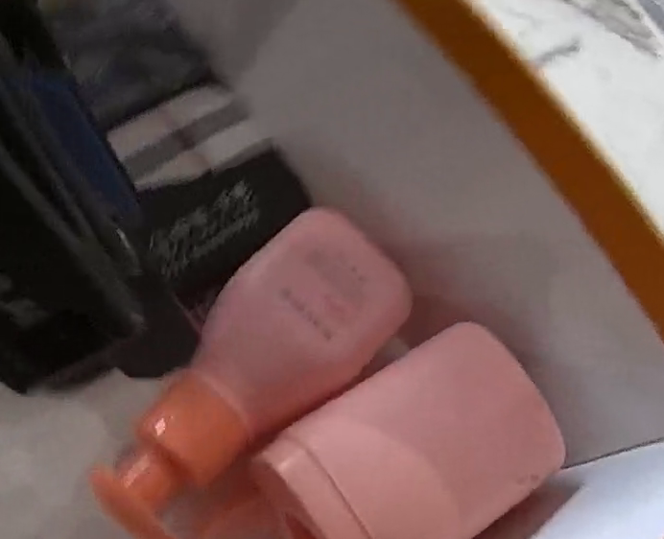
Input: What distance is the spot at pixel column 551, row 332 from the camera at? Answer in mm.
Output: 185 mm
Input: Find the depth of the spot at pixel column 635, row 448. Answer in mm.
Output: 180 mm
Input: Length of the straight line joining the spot at pixel column 391, row 479 and the spot at pixel column 551, row 332? Answer in mm.
Output: 58 mm
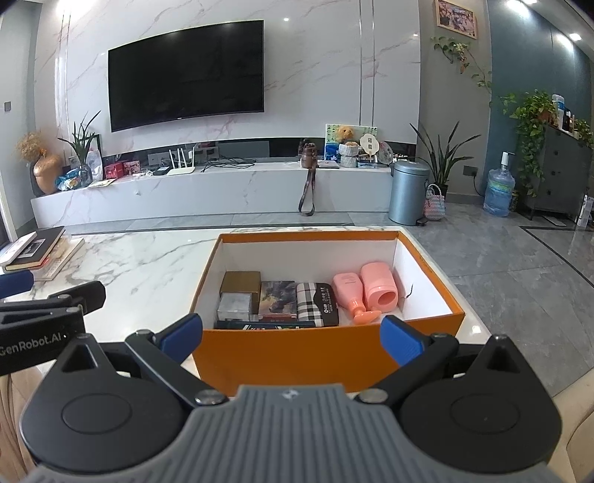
Input: What distance is the spot at pixel column 136, row 67 from the camera at? Answer in mm.
Output: 1488 mm
Input: Find the depth of the spot at pixel column 405, row 385. Answer in mm.
Output: 62 mm
Input: Length of the straight line joining the spot at pixel column 431, row 202 and the spot at pixel column 134, row 263? Answer in mm.
Output: 1874 mm
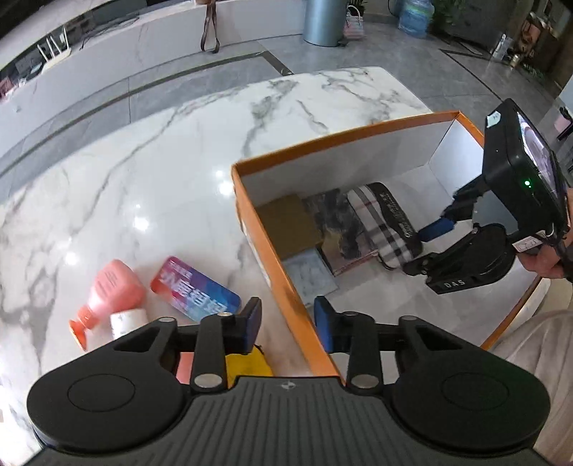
Input: What distance is the spot at pixel column 271, row 53 from the camera at? Answer in mm.
Output: 1230 mm
Input: Find the depth of the spot at pixel column 104, row 318. Answer in mm.
Output: 226 mm
Input: Length of the straight line joining the spot at pixel column 104, row 318 and the spot at pixel column 396, row 337? Answer in mm.
Output: 276 mm
